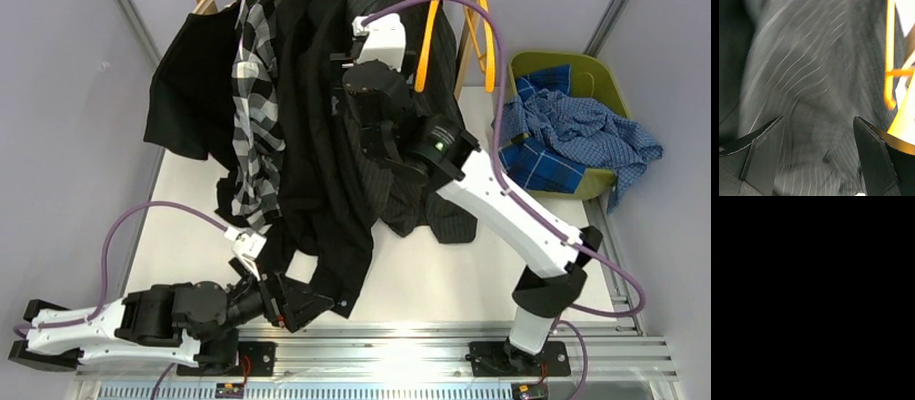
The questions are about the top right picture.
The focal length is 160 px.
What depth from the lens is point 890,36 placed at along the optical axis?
7.50 inches

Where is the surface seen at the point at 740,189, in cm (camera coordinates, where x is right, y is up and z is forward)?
(-3.4, -4.1, 7.1)

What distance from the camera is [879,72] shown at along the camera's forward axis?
30.1 centimetres

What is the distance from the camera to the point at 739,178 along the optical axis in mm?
69

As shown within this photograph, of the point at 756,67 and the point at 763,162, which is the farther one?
the point at 756,67

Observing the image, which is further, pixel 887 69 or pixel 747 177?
pixel 887 69

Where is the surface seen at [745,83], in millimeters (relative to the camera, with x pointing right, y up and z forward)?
(-59, 12, 132)

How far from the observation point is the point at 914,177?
0.056 meters

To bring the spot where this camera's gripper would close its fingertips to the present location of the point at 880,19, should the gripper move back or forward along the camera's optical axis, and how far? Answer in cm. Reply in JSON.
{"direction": "forward", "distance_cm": 12.0}

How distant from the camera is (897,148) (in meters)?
0.076

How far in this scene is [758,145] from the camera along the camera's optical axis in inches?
3.51

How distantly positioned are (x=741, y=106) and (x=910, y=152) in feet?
0.396

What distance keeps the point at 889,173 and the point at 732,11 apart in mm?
152

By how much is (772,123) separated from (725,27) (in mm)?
81

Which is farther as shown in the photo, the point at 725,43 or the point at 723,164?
the point at 725,43

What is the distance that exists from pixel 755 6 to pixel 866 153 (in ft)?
0.467

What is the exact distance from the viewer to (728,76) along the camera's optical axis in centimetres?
12.4

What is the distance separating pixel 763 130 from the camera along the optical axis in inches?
4.22

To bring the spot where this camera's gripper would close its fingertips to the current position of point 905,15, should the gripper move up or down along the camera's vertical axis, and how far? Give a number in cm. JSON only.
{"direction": "up", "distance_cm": 27.2}

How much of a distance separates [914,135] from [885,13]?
0.441 metres

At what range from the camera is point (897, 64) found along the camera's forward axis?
29.8cm

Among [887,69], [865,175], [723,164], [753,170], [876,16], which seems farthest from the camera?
[876,16]

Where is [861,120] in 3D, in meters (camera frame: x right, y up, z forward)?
(0.037, -0.019, 0.132)

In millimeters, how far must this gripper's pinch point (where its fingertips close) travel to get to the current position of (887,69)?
95

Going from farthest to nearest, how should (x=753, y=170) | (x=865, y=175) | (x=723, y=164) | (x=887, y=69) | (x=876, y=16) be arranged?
(x=876, y=16), (x=887, y=69), (x=865, y=175), (x=753, y=170), (x=723, y=164)

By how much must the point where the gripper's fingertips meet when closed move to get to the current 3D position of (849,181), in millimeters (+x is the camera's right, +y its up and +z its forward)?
(91, -214, 291)
